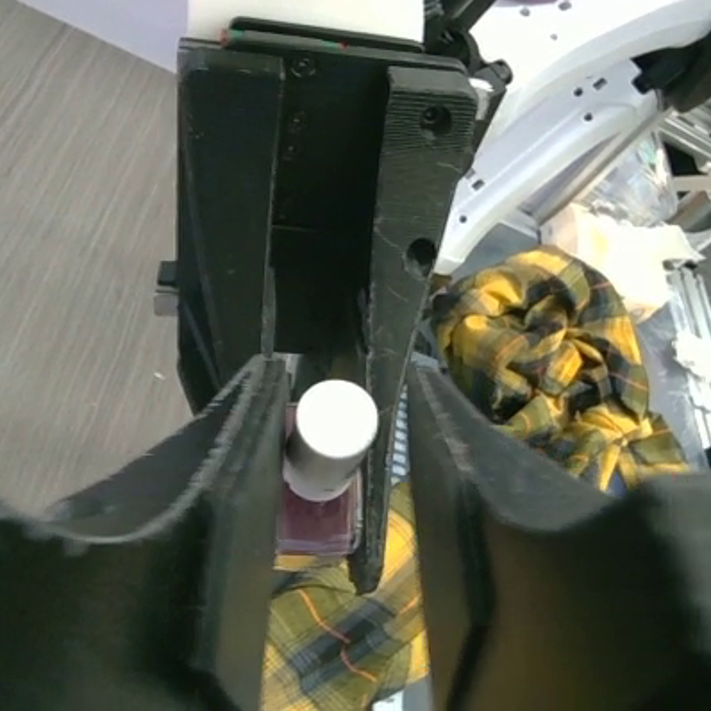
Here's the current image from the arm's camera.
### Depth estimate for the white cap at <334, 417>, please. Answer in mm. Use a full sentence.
In camera coordinates, the white cap at <334, 417> has a depth of 131 millimetres.

